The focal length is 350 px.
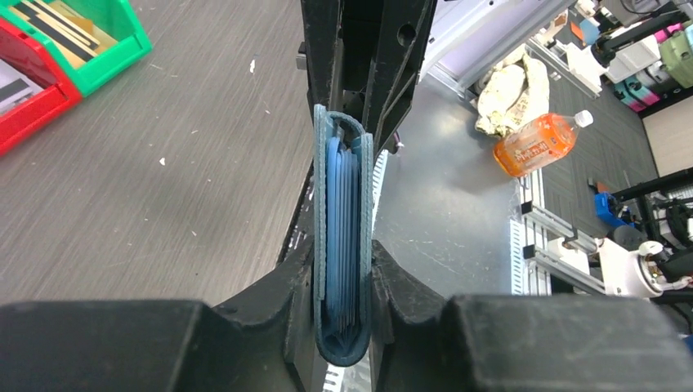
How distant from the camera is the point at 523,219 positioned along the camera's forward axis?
2.689 feet

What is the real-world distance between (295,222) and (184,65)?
29.3 centimetres

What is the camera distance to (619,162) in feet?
11.729

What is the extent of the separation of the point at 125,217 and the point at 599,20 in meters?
1.408

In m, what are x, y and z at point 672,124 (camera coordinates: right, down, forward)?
(3.711, -0.840, 3.981)

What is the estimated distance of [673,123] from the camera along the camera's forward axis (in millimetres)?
3973

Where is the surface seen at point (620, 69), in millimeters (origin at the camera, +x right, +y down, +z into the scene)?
(3060, -1443, 3894)

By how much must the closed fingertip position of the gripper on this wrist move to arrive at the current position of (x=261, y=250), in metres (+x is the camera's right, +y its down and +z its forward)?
(-0.115, 0.054, 0.338)

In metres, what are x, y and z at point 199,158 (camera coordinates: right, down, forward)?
(-0.205, -0.056, 0.493)

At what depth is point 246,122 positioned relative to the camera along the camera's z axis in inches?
21.73

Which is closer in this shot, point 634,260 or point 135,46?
point 135,46

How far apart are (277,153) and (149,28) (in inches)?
10.49

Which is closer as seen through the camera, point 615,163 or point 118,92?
point 118,92

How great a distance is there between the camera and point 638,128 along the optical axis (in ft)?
13.989

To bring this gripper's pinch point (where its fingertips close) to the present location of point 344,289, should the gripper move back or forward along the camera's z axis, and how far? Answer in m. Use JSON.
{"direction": "back", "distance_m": 0.031}

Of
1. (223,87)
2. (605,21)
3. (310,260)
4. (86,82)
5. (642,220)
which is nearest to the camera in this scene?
(310,260)

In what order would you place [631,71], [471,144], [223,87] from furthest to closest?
1. [631,71]
2. [471,144]
3. [223,87]

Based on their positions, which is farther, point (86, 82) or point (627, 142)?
point (627, 142)

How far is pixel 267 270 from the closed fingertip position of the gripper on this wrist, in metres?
0.359

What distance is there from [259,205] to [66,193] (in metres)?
0.225

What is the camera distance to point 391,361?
73 millimetres

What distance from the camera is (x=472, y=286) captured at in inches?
25.89

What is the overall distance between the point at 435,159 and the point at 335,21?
61.0 centimetres

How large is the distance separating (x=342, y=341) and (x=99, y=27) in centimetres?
57.3

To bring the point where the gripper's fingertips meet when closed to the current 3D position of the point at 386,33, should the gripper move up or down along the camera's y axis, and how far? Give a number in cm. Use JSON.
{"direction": "up", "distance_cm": 9.4}

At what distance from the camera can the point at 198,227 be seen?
1.503 feet

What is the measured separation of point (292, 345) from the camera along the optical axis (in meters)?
0.082
